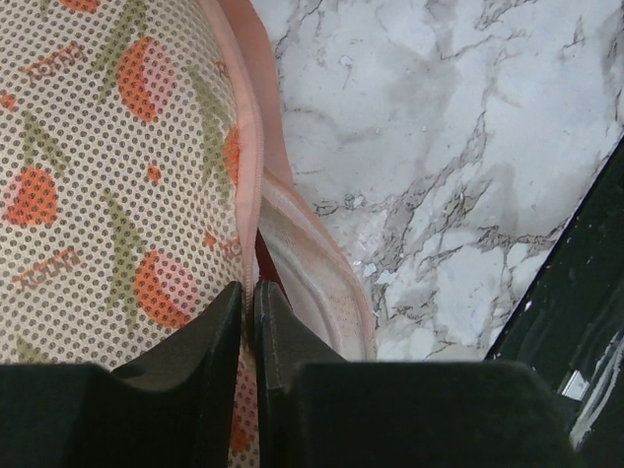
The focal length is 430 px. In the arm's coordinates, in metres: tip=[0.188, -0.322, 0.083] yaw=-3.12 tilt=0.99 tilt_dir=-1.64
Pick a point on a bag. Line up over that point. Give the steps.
Bag: pixel (70, 176)
Spot straight below the gripper: (235, 288)
Offset right in the picture ~ -0.062 m
Offset up in the picture ~ 0.039 m
Picture right, in the arm's axes = (cos(yaw), sin(yaw)) = (cos(-3.12), sin(-3.12)) = (-1.000, -0.022)
Picture up, in the arm's axes = (-sin(yaw), cos(yaw)) = (0.022, -1.000)
Move = offset right * picture right + offset up * picture up = -0.062 * (-1.000, -0.022) + 0.039 * (0.022, -1.000) = (0.063, -0.038) m
New position = tip + move = (0.188, -0.322) + (0.063, -0.038) = (0.251, -0.360) m
Length of the move = sqrt(0.063**2 + (-0.038)**2) = 0.074 m
Already lined up (within 0.02 m)? 0.074 >= 0.02, so no
